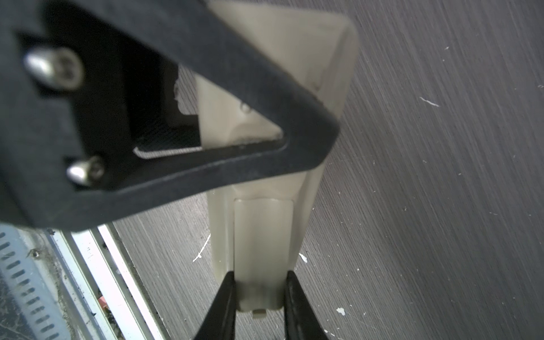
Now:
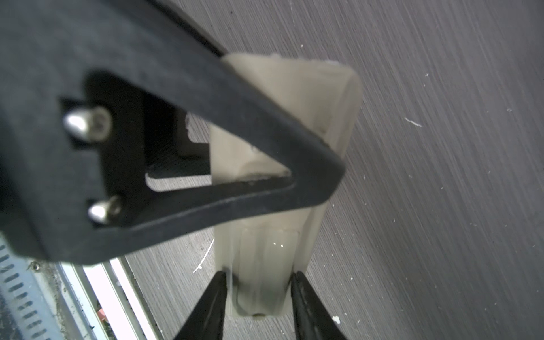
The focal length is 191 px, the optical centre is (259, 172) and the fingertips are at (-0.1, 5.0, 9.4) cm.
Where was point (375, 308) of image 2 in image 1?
[382, 300]
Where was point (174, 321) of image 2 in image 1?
[174, 309]
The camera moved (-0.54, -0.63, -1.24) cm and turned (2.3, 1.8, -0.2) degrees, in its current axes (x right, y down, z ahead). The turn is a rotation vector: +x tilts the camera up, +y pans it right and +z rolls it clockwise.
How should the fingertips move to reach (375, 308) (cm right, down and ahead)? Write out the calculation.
Match in image 1: (382, 300)
Lens distortion: small
Without the rotation = (382, 300) rotated by (-2.3, -1.8, 0.2) degrees = (377, 309)
Shift in x = 377 - 375 = 2 px, too small to triangulate
Depth ≈ 23.0 cm
Right of the camera ≈ 14.0 cm
Down from the camera ≈ 15.4 cm
From the fingertips = (right, down, depth) - fingertips = (14.0, 15.4, 23.0) - (-0.1, 5.0, 9.4) = (14.1, 10.4, 13.6) cm
Between the fingers? no
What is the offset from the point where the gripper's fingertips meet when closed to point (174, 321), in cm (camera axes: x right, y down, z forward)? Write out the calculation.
Match in image 1: (174, 309)
Lens distortion: small, but non-square pixels can throw off triangulation
Depth ≈ 22.3 cm
Right of the camera ≈ -10.0 cm
Down from the camera ≈ 16.3 cm
From the fingertips = (right, down, depth) - fingertips = (-10.0, 16.3, 22.3) - (-0.1, 5.0, 9.4) = (-9.9, 11.3, 12.9) cm
Between the fingers? no
